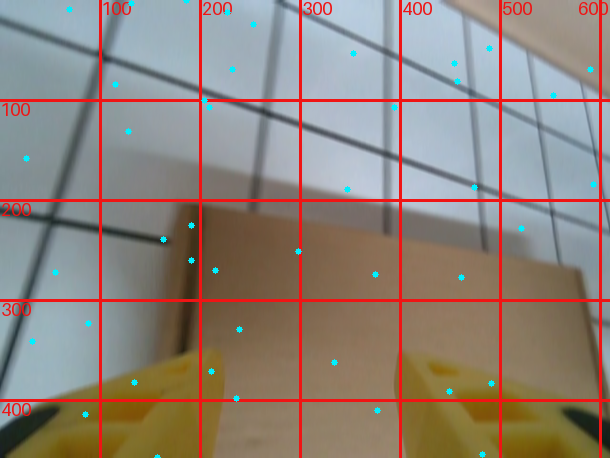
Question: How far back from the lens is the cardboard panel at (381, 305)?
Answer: 19.2 cm

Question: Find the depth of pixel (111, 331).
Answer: 18.1 cm

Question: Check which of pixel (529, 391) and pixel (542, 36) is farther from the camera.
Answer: pixel (542, 36)

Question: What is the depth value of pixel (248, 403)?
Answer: 15.3 cm

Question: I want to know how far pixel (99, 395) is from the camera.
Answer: 6.9 cm

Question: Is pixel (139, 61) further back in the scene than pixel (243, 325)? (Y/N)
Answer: Y

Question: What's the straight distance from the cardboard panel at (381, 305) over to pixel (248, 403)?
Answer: 8.0 cm

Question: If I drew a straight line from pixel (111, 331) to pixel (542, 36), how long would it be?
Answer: 54.2 cm

